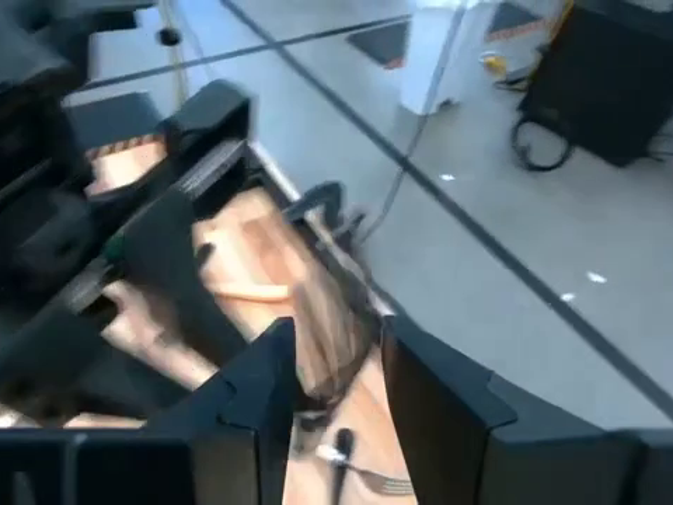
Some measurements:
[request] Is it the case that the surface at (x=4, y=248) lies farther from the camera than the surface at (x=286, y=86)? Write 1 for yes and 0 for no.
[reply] 0
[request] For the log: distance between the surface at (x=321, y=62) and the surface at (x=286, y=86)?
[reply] 0.34 meters
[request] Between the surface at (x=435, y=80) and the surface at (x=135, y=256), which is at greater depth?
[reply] The surface at (x=435, y=80)
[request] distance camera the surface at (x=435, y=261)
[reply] 1.75 meters
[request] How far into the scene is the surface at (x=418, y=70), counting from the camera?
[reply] 2.23 meters
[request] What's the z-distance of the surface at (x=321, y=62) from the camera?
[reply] 2.68 meters
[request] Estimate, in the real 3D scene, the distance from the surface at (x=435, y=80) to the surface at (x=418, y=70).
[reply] 0.09 meters
